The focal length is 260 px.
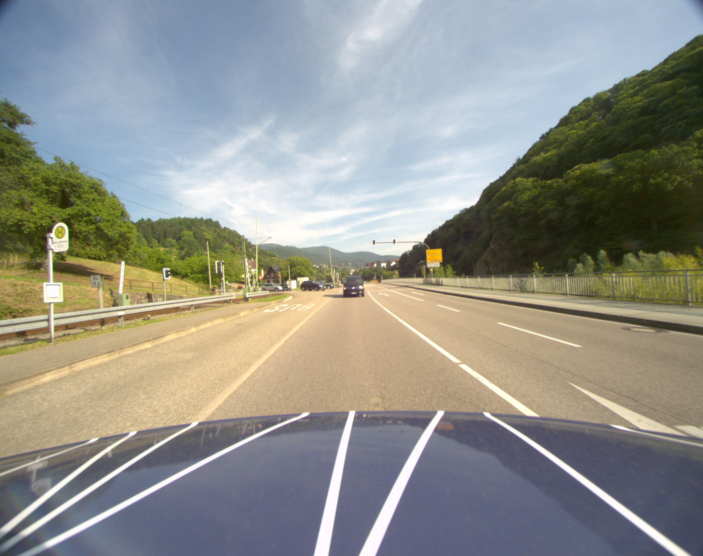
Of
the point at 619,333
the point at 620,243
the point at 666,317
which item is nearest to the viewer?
the point at 619,333

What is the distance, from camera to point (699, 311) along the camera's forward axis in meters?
8.35

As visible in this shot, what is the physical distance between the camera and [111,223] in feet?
68.9

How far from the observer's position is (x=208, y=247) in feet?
135

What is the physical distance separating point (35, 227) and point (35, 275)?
14.1 feet

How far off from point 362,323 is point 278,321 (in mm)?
3636

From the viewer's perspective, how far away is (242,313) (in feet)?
42.8

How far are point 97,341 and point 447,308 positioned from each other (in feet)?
45.9

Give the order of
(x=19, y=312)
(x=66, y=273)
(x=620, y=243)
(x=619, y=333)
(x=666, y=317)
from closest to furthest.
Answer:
(x=619, y=333), (x=666, y=317), (x=19, y=312), (x=66, y=273), (x=620, y=243)

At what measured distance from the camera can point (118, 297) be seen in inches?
660

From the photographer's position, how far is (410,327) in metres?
8.90

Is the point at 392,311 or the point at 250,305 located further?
the point at 250,305

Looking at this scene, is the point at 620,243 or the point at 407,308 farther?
the point at 620,243

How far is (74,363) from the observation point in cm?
543

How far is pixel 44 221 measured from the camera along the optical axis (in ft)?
63.6

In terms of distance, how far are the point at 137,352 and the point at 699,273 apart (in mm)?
16590

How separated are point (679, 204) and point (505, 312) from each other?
8131 centimetres

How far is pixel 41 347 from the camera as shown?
22.8 feet

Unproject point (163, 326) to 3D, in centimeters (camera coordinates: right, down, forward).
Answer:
(-708, 183, 987)

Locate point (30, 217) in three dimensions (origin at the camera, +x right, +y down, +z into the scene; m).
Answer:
(-21.60, -4.07, 17.81)

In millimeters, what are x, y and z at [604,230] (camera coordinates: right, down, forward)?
(74712, -14059, 77033)

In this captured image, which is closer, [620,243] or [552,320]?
[552,320]

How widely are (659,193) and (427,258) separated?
62984 millimetres
